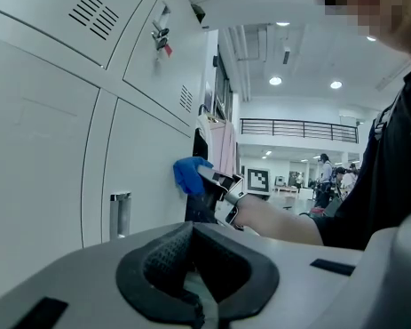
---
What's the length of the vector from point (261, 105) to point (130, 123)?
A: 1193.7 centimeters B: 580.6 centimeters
B

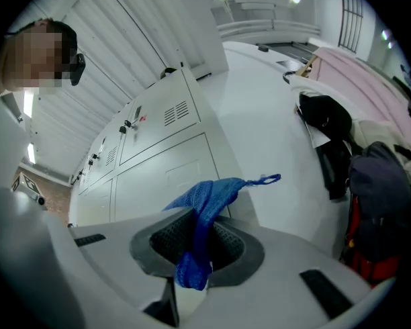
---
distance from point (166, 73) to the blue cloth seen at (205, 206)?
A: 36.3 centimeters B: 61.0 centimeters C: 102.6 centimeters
B

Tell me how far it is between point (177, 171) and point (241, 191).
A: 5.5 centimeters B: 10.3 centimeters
B

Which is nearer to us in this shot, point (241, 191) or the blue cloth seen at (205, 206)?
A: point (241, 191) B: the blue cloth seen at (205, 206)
B

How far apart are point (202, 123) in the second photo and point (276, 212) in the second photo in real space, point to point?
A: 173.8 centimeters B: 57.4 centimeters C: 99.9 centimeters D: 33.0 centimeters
B

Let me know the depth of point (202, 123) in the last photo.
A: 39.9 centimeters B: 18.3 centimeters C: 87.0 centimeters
B

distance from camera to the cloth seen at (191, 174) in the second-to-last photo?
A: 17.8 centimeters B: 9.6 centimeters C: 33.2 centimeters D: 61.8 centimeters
C

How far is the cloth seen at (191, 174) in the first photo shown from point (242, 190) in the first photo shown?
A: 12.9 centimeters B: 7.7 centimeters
A

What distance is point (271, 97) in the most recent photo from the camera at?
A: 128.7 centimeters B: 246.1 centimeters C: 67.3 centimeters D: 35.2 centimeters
C

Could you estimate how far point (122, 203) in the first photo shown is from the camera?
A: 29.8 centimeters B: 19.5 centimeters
B

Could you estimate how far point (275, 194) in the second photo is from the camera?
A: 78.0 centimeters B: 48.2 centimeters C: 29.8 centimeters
B

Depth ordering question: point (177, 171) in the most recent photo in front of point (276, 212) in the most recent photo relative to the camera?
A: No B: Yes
B

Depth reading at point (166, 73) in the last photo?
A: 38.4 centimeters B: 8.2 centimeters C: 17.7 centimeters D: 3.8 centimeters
A

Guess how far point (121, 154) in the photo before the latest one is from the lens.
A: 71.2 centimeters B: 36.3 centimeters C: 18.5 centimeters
C

